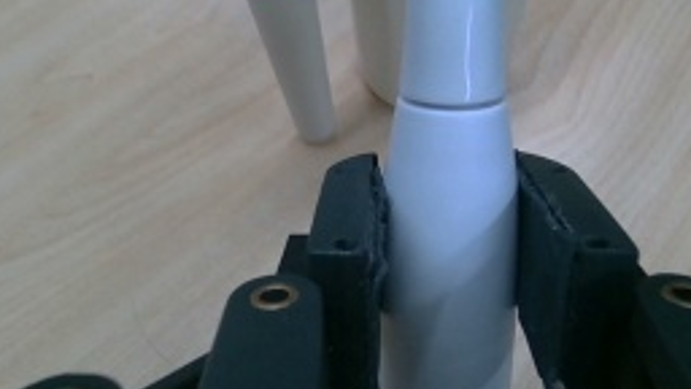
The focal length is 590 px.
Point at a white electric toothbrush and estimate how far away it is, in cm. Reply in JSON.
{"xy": [449, 298], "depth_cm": 9.4}
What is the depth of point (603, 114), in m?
0.264
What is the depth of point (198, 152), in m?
0.259
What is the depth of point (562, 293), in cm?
7.7
